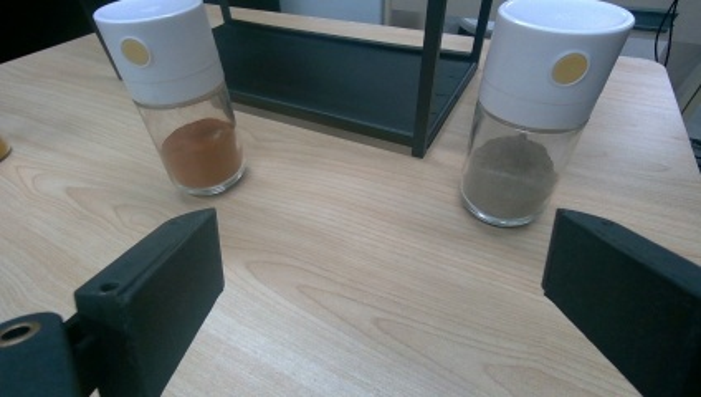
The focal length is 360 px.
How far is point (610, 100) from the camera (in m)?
0.34
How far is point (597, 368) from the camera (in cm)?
16.2
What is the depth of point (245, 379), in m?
0.17
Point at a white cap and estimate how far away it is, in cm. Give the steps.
Location: (156, 30)
Endpoints: (114, 62), (210, 33)
Span in pixels = sqrt((210 - 114)^2 + (62 - 33)^2) = 100 px
True span: about 5.2 cm
Distance = focal length * true span / span in pixels = 360 * 5.2 / 100 = 18.7 cm
